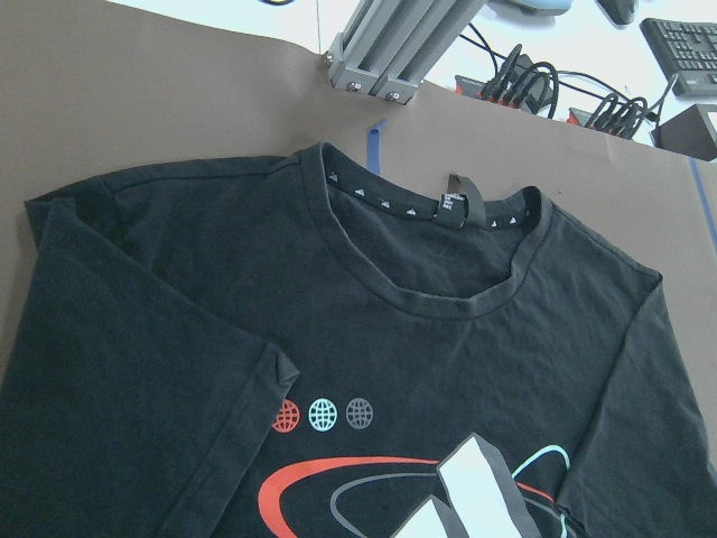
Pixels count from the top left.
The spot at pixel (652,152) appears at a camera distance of 54.2 cm.
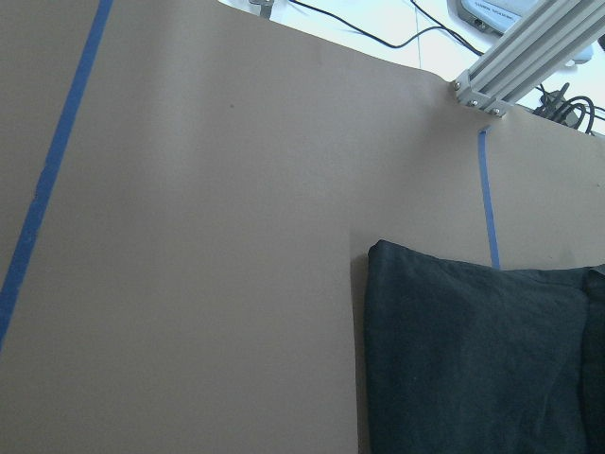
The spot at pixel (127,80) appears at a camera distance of 36.0 cm.
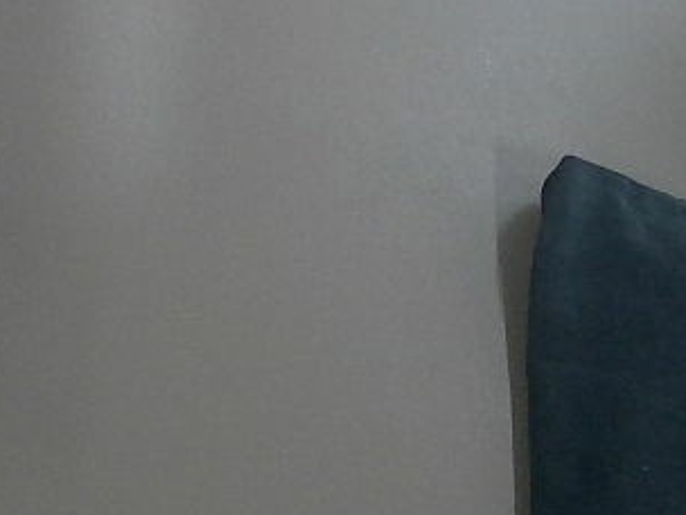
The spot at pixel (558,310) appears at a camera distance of 36.0 cm.
